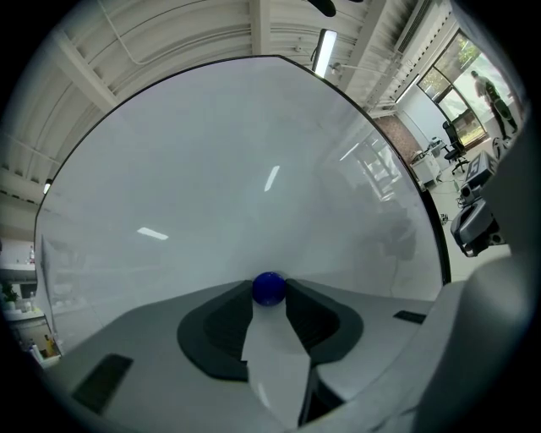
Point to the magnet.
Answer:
(268, 289)

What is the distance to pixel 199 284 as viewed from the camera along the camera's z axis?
0.387 feet

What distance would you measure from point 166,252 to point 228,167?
0.428 feet

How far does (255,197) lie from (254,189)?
0.010m

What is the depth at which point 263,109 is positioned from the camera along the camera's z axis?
20.1 centimetres

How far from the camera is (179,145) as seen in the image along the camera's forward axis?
0.517 feet

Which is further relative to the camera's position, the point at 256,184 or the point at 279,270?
the point at 256,184

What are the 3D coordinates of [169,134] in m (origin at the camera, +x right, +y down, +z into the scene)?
(-0.175, -0.135, 0.162)

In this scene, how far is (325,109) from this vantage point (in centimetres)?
22.2

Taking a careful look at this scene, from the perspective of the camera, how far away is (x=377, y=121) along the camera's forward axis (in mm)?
2935

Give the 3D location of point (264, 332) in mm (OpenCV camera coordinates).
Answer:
(-9, 134, 114)

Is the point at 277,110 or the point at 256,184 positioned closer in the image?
the point at 256,184

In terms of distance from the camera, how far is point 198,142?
0.163m

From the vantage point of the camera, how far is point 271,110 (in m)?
0.203

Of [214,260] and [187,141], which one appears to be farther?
[187,141]

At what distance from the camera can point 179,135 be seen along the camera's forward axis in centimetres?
16.3

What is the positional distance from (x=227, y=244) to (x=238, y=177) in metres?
0.084

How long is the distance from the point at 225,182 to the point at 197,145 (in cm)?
8.1
